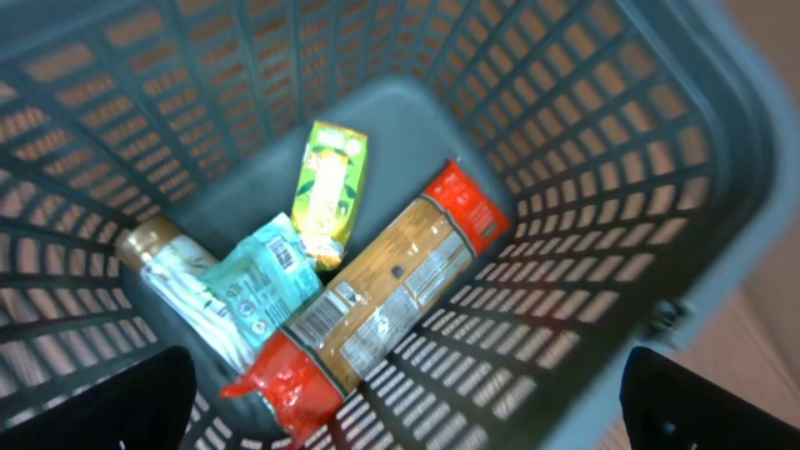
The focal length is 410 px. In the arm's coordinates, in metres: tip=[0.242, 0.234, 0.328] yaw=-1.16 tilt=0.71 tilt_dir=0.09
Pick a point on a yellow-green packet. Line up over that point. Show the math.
Yellow-green packet: at (334, 156)
Going straight down, the gripper lands at: (317, 328)
Gap right in the picture: about 0.008 m
Gap up in the picture: about 0.157 m
Picture right, in the arm's axes = (cos(yaw), sin(yaw)) = (cos(-1.16), sin(-1.16)) = (0.399, -0.917)
Picture up, in the arm's axes = (-sin(yaw), cos(yaw)) = (0.917, 0.399)
Move = gap right * picture right + gap up * picture up = 0.008 * (0.399, -0.917) + 0.157 * (0.917, 0.399) = (0.147, 0.055) m
Target = tip + move = (0.242, 0.234) + (0.147, 0.055) = (0.389, 0.289) m
Length of the move = sqrt(0.147^2 + 0.055^2) = 0.157 m
Lined up to begin with (within 0.02 m)? 0.157 >= 0.02, so no
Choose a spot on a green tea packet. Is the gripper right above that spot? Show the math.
Green tea packet: at (263, 280)
Going straight down, the gripper lands at: (317, 328)
Gap right in the picture: about -0.045 m
Gap up in the picture: about 0.038 m
Picture right, in the arm's axes = (cos(yaw), sin(yaw)) = (cos(-1.16), sin(-1.16)) = (0.399, -0.917)
Picture up, in the arm's axes = (-sin(yaw), cos(yaw)) = (0.917, 0.399)
Move = gap right * picture right + gap up * picture up = -0.045 * (0.399, -0.917) + 0.038 * (0.917, 0.399) = (0.017, 0.056) m
Target = tip + move = (0.242, 0.234) + (0.017, 0.056) = (0.259, 0.290) m
Length of the move = sqrt(0.017^2 + 0.056^2) = 0.059 m
Lined up (within 0.02 m)? 0.059 >= 0.02, so no
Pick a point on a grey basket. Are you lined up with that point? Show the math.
Grey basket: at (604, 104)
Going straight down, the gripper lands at: (317, 328)
Gap right in the picture: about 0.199 m
Gap up in the picture: about 0.172 m
Picture right, in the arm's axes = (cos(yaw), sin(yaw)) = (cos(-1.16), sin(-1.16)) = (0.399, -0.917)
Picture up, in the arm's axes = (-sin(yaw), cos(yaw)) = (0.917, 0.399)
Move = gap right * picture right + gap up * picture up = 0.199 * (0.399, -0.917) + 0.172 * (0.917, 0.399) = (0.237, -0.114) m
Target = tip + move = (0.242, 0.234) + (0.237, -0.114) = (0.479, 0.120) m
Length of the move = sqrt(0.237^2 + (-0.114)^2) = 0.263 m
Lined up (within 0.02 m)? 0.263 >= 0.02, so no
